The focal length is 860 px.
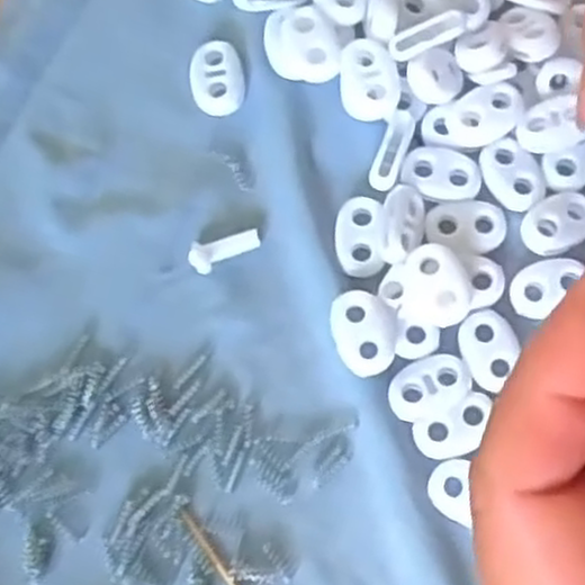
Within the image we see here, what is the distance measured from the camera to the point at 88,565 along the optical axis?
0.228m

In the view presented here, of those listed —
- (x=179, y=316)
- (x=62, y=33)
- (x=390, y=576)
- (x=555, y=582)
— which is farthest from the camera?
(x=62, y=33)

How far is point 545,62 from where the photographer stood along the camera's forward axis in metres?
0.236

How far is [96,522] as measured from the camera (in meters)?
0.231

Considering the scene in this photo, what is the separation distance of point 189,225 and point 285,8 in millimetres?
69

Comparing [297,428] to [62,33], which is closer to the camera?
[297,428]

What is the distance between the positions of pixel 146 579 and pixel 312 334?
7.5cm

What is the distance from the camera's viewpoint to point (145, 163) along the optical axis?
251mm

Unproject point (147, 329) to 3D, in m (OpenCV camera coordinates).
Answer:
(-0.039, 0.010, 0.241)

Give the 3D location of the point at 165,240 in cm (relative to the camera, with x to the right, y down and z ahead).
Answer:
(-3.5, -1.5, 24.5)

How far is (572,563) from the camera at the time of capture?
0.119 meters

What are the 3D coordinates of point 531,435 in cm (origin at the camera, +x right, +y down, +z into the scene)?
(3.5, 2.1, 12.4)

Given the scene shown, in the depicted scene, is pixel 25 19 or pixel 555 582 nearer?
pixel 555 582

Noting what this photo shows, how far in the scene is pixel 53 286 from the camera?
246 millimetres

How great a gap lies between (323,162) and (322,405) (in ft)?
0.225

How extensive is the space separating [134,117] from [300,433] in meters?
0.104

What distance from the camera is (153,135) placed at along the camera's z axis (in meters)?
0.254

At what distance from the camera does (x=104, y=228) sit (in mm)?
248

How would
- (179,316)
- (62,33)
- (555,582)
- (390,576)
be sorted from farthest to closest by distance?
(62,33) > (179,316) > (390,576) > (555,582)

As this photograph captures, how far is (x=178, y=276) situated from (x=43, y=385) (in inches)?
1.78

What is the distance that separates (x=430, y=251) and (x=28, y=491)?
0.399 feet

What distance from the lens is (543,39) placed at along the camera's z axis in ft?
0.767

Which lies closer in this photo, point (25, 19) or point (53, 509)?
point (53, 509)
